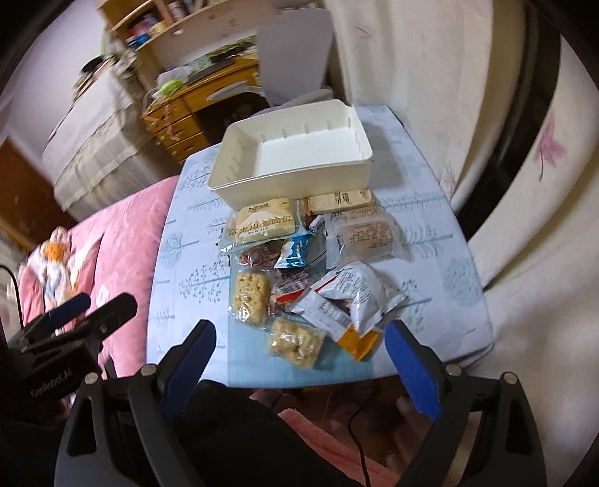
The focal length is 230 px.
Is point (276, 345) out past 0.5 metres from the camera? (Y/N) N.
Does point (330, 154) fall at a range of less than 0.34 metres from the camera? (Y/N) N.
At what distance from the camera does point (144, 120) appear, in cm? 101 centimetres.
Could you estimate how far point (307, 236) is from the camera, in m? 0.37 metres.
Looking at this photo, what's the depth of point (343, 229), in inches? 14 inches.
